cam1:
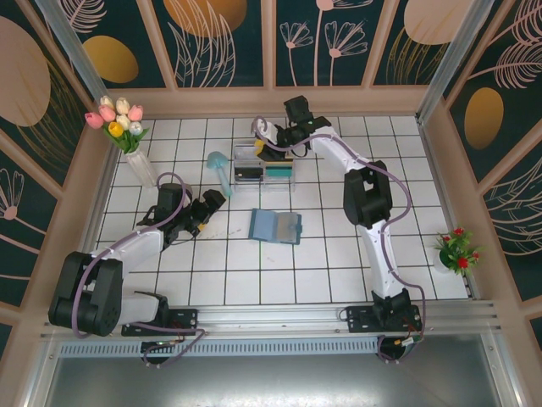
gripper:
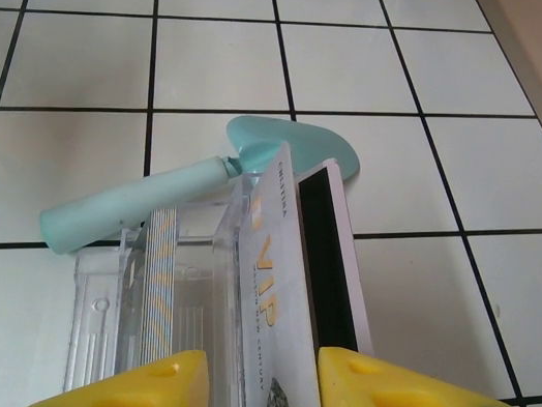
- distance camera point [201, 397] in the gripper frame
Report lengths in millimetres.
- Around 86 mm.
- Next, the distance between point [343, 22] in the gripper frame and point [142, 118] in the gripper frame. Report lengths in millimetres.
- Around 197 mm.
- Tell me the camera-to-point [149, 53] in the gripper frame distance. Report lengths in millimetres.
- Around 308 mm.
